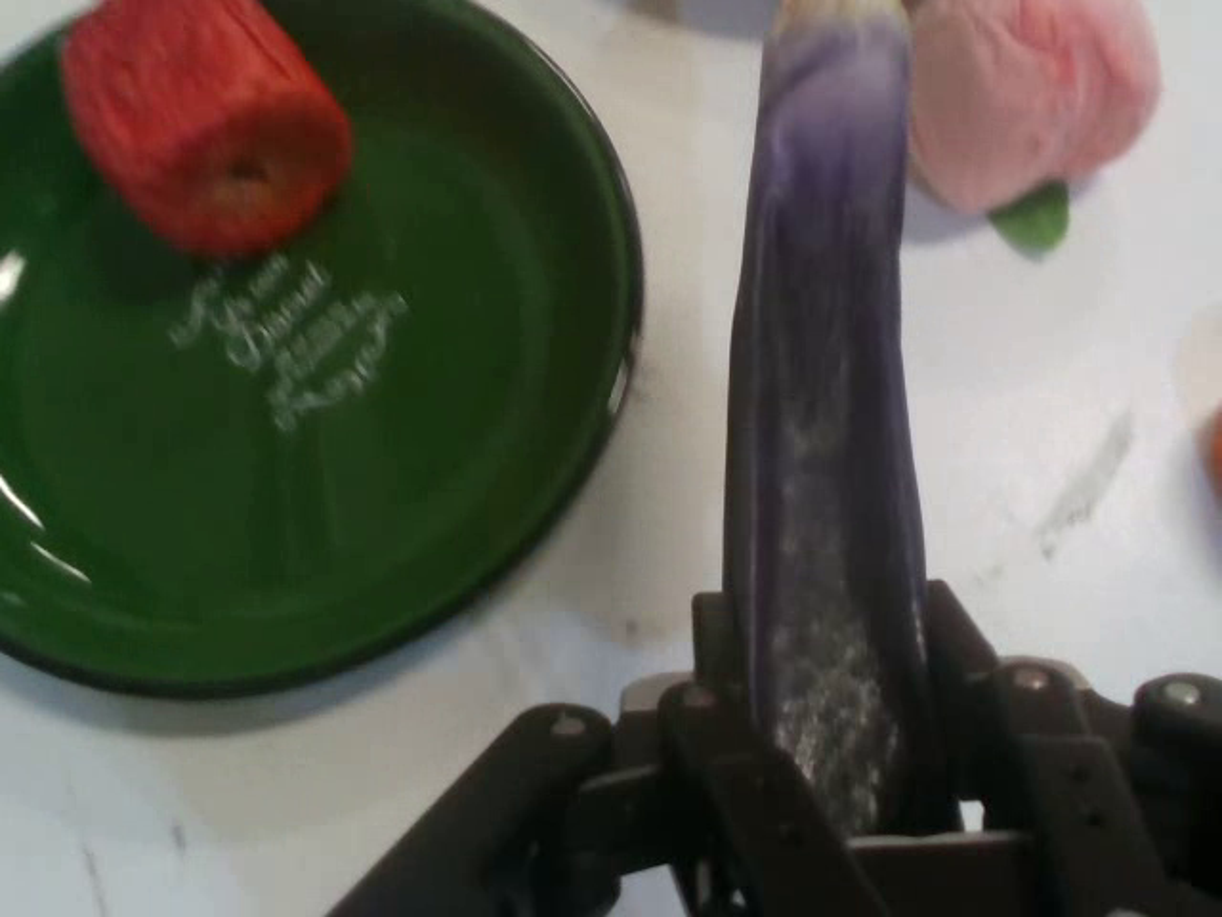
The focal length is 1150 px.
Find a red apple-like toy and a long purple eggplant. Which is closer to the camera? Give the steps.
Red apple-like toy: pixel (207, 119), depth ≈ 30.8 cm
Long purple eggplant: pixel (825, 381), depth ≈ 17.6 cm
Depths: 17.6 < 30.8
Closer: long purple eggplant
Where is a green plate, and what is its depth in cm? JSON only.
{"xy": [480, 497], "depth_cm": 33.1}
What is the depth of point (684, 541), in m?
0.33
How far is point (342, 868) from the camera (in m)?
0.31
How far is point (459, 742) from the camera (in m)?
0.32
